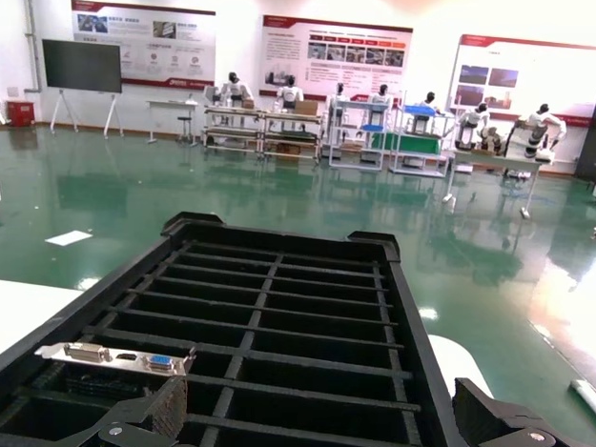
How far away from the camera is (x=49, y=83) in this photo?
20.699ft

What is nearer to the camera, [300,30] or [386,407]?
[386,407]

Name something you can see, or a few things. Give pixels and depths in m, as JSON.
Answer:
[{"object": "bracket", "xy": [115, 355], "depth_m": 0.285}]

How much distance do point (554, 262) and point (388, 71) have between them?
4.129 metres

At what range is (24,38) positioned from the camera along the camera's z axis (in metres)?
6.210

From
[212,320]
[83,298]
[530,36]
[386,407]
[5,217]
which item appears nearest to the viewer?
[386,407]

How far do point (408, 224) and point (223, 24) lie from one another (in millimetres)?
4696

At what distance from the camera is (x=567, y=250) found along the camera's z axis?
3.544m

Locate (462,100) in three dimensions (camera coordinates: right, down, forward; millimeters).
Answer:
(2654, -1992, 6029)

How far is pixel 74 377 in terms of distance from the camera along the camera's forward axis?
0.922ft

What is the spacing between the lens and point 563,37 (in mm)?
5710

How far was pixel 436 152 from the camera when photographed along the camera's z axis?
576.6 cm

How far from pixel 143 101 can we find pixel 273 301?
7046 mm

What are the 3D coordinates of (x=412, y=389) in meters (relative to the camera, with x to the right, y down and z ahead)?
(0.095, 0.138, 0.308)

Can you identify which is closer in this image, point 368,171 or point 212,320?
point 212,320

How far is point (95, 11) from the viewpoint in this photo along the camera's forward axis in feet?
20.358

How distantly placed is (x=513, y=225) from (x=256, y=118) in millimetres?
3992

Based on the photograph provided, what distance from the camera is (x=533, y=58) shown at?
575.6 cm
